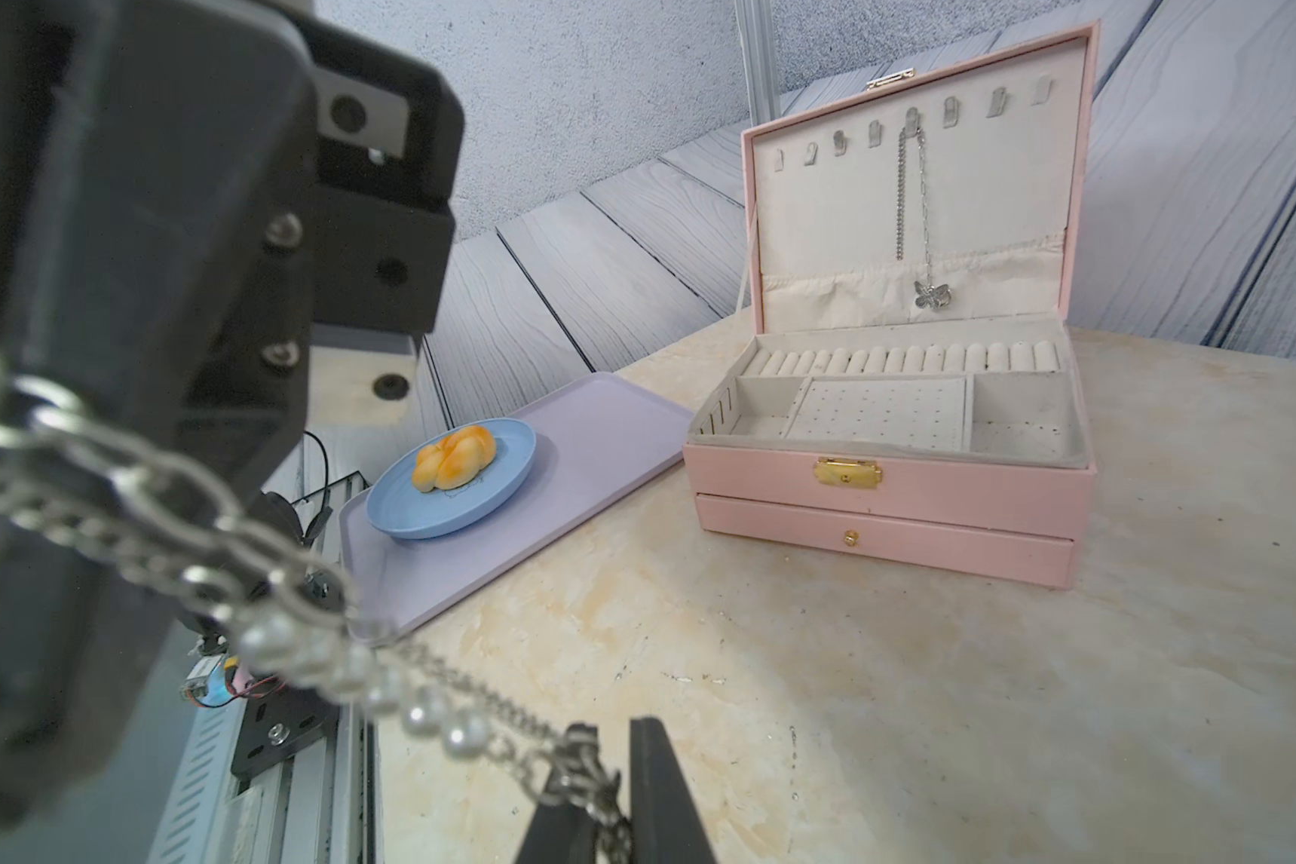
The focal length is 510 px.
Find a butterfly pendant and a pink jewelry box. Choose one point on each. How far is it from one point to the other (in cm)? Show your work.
Butterfly pendant: at (930, 297), depth: about 39.7 cm
Pink jewelry box: at (888, 477), depth: about 29.5 cm
Offset across the image: about 15.4 cm
Depth offset = 39.7 - 29.5 = 10.2 cm
Straight-line distance = sqrt(offset across the image^2 + depth offset^2) = sqrt(15.4^2 + 10.2^2) = 18.5 cm
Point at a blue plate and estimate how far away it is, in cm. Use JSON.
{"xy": [396, 507], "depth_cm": 54.9}
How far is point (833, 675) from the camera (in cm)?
27.8
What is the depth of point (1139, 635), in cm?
24.8
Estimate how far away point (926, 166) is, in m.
0.380
